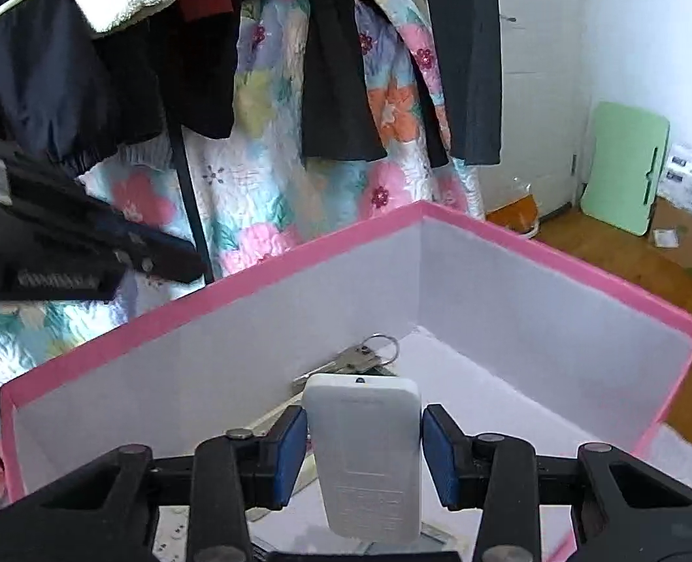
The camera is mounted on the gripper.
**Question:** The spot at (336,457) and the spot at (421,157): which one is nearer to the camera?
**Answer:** The spot at (336,457).

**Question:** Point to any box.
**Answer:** (564,261)

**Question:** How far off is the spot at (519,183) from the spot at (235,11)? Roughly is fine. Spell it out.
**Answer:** One thousand two hundred fifty-nine millimetres.

